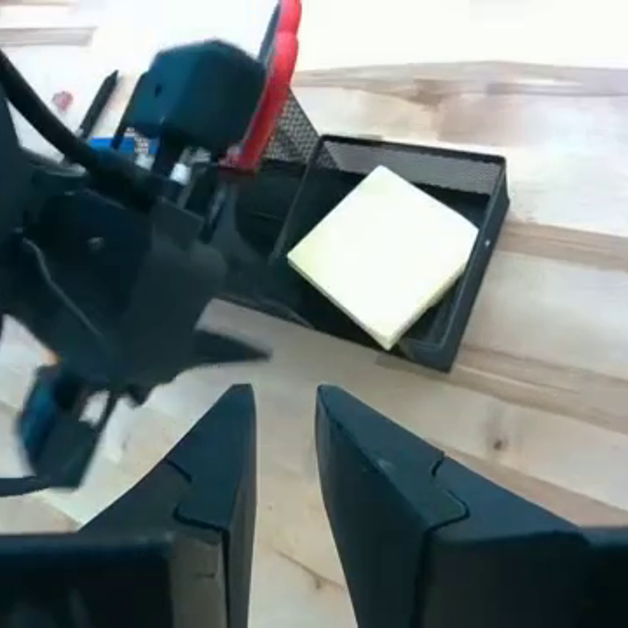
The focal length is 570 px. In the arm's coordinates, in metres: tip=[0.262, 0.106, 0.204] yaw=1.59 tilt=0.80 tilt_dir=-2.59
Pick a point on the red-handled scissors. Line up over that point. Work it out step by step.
Red-handled scissors: at (279, 79)
Where the gripper would land: (458, 464)
Error right in the image: about -0.040 m
Error up in the image: about 0.158 m
Image right, in the arm's axes = (cos(yaw), sin(yaw)) = (cos(1.59), sin(1.59)) = (-0.019, 1.000)
Image up, in the arm's axes = (-sin(yaw), cos(yaw)) = (-1.000, -0.019)
Move = error right * image right + error up * image up = -0.040 * (-0.019, 1.000) + 0.158 * (-1.000, -0.019) = (-0.157, -0.043) m
New position = tip + move = (0.262, 0.106) + (-0.157, -0.043) = (0.105, 0.063) m
Length of the move = sqrt((-0.157)^2 + (-0.043)^2) = 0.163 m
Lined up before the move (within 0.02 m)? 0.163 >= 0.02, so no
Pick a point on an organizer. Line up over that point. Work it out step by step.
Organizer: at (457, 321)
Where the gripper would land: (458, 464)
Error right in the image: about 0.008 m
Error up in the image: about 0.073 m
Image right, in the arm's axes = (cos(yaw), sin(yaw)) = (cos(1.59), sin(1.59)) = (-0.019, 1.000)
Image up, in the arm's axes = (-sin(yaw), cos(yaw)) = (-1.000, -0.019)
Move = error right * image right + error up * image up = 0.008 * (-0.019, 1.000) + 0.073 * (-1.000, -0.019) = (-0.073, 0.007) m
New position = tip + move = (0.262, 0.106) + (-0.073, 0.007) = (0.189, 0.113) m
Length of the move = sqrt((-0.073)^2 + 0.007^2) = 0.073 m
Lined up before the move (within 0.02 m)? 0.073 >= 0.02, so no
